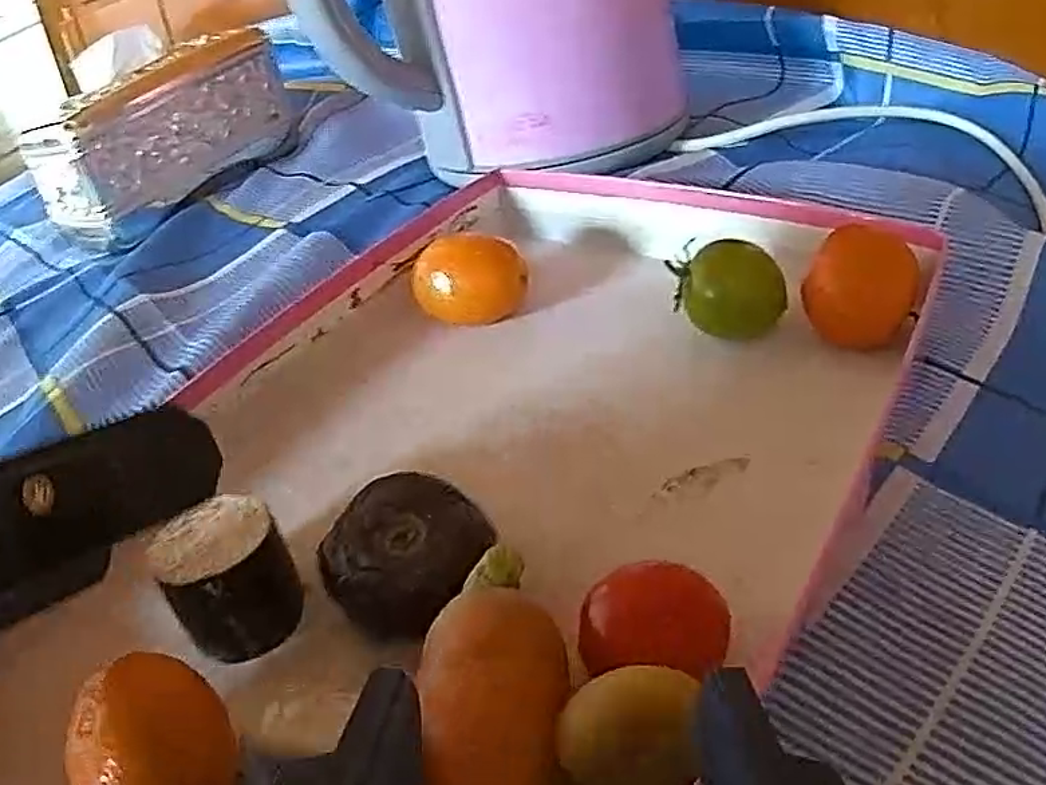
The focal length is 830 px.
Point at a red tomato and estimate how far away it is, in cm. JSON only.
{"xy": [655, 620], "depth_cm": 15.6}
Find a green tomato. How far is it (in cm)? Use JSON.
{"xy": [735, 288], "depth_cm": 24.2}
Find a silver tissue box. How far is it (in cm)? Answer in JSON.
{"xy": [186, 125], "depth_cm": 46.5}
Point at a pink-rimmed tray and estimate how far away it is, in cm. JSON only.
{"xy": [833, 524], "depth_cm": 15.6}
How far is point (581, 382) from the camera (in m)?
0.25
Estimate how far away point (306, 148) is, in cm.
51.8
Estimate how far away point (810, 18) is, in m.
0.42
